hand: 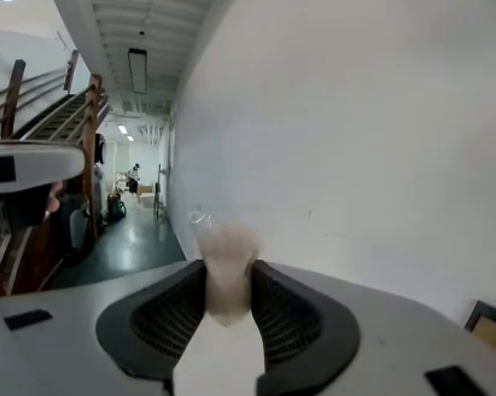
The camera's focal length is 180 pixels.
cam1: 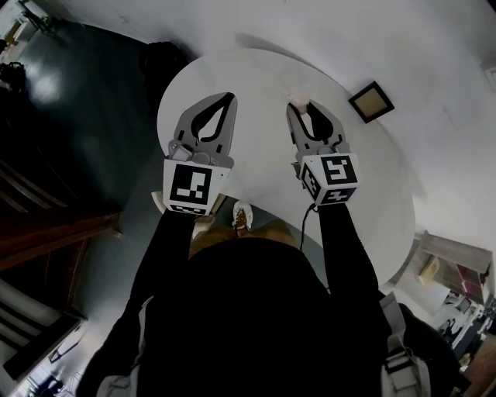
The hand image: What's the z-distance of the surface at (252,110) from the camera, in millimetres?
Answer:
Depth: 635 mm.
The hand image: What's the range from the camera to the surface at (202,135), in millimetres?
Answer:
Close to 1245 mm.
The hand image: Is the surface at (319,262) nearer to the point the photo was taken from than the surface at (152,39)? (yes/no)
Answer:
yes
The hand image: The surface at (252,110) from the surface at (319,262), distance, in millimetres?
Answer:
I get 547 mm.
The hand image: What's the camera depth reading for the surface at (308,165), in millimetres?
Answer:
Looks like 432 mm.
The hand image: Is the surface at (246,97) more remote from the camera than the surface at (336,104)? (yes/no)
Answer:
yes
